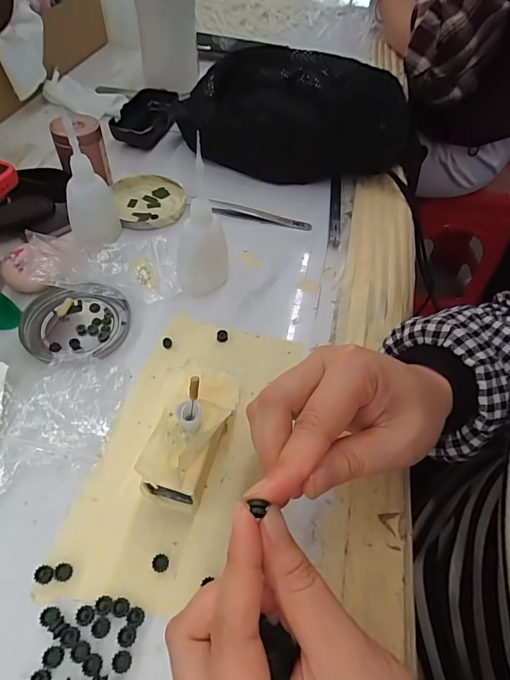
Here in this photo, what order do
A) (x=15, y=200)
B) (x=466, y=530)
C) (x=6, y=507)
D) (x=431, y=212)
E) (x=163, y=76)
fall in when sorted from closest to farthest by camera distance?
(x=6, y=507)
(x=466, y=530)
(x=15, y=200)
(x=163, y=76)
(x=431, y=212)

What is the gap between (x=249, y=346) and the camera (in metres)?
0.322

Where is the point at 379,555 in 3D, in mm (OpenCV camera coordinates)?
(72, 125, 237)

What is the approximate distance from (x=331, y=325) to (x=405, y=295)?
3.16 inches

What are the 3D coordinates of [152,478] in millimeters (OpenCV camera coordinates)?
(-54, 73, 215)

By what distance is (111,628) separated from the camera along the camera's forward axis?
0.207 m

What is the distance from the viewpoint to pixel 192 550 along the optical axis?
0.232 meters

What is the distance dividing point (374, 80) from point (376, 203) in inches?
4.50

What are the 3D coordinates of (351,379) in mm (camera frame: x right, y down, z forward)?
(45, 19, 192)

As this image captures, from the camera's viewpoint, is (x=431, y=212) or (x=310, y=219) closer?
(x=310, y=219)

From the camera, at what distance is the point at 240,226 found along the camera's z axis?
41.0 cm

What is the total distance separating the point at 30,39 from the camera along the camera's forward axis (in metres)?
0.475

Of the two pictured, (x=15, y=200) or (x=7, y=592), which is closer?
(x=7, y=592)

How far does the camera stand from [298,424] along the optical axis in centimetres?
18.7

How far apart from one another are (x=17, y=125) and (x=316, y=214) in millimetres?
383

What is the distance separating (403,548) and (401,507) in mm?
23

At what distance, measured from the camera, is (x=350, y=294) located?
35.5cm

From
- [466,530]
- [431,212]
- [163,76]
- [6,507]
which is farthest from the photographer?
[431,212]

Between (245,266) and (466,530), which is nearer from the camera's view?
(466,530)

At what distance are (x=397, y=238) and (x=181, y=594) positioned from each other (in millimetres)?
352

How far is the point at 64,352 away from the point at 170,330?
0.257ft

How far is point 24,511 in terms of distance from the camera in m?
0.240

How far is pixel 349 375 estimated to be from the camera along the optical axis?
193 mm
